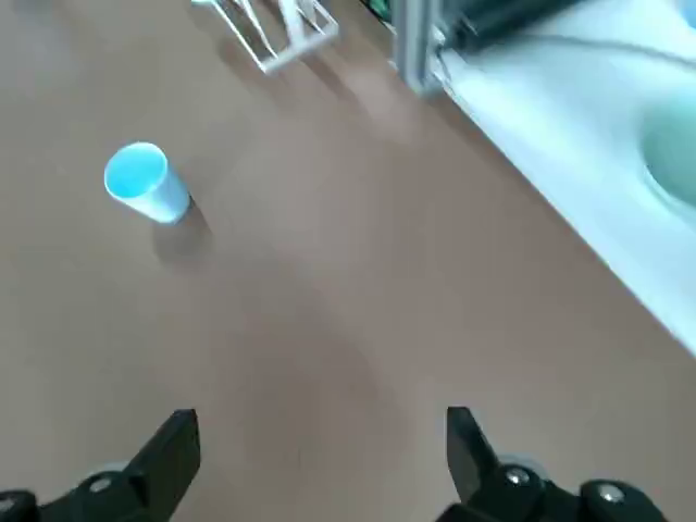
**Question:** How far is the spot at (485, 135) from me, looking through this camera in meters?
**Answer:** 0.550

**Question:** Of the two, the spot at (59, 112) and the spot at (419, 396), which one is farther back?
**Answer:** spot at (59, 112)

**Question:** Estimate the distance between the camera and the spot at (530, 151). Measure in meters.
**Answer:** 0.535

**Question:** how far between the spot at (419, 396) and the spot at (485, 135)
Measure in meters.
**Answer:** 0.342

**Question:** What's the depth of the spot at (510, 319) in this frame in meters?
**Answer:** 0.466

**Question:** Please report the distance between the lens and the spot at (157, 500). Measure in meters.
**Answer:** 0.109

**Question:** What's the camera depth reading for the spot at (147, 317) in meters?
**Answer:** 0.514

